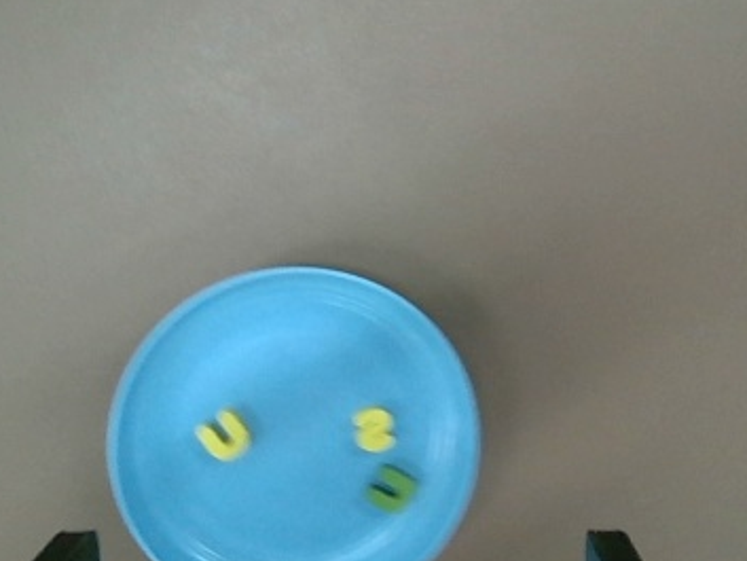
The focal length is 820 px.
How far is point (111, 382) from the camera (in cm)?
45.3
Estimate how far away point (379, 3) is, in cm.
45.1
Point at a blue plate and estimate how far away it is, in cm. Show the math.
Position in the image: (295, 509)
Opposite edges: (108, 444), (479, 444)
Apparent size = 479 - 108 = 371 px
Real size ~ 20.0 cm
Distance = focal length * real size / apparent size = 820 * 20.0 / 371 = 44.2 cm
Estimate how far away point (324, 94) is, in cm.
45.2
